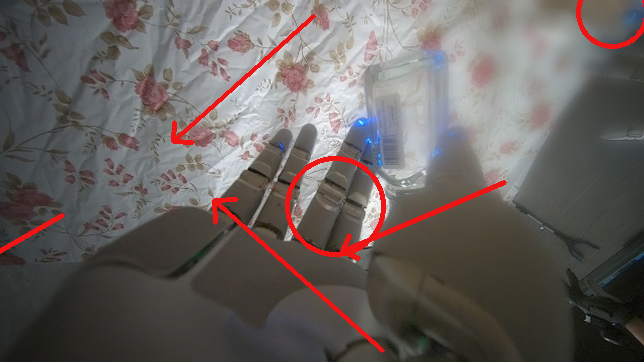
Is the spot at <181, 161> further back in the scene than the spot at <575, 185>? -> no
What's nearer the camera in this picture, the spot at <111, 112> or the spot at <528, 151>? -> the spot at <111, 112>
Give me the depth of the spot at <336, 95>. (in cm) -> approximately 54.7 cm
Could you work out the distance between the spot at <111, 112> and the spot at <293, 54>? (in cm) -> approximately 37.1 cm
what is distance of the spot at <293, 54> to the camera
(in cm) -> approximately 48.3 cm
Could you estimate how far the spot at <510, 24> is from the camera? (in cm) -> approximately 61.1 cm
